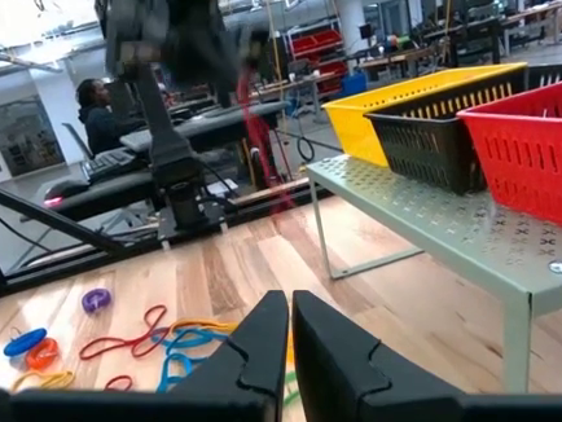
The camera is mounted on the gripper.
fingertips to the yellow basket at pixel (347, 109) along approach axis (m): 0.30
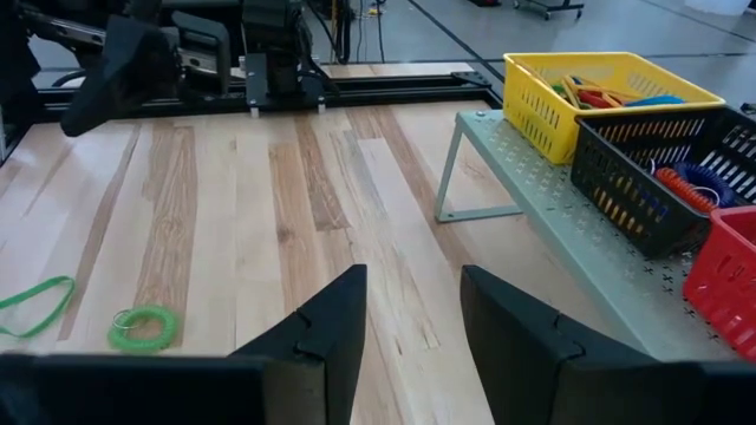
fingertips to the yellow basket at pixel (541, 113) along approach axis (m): 0.24
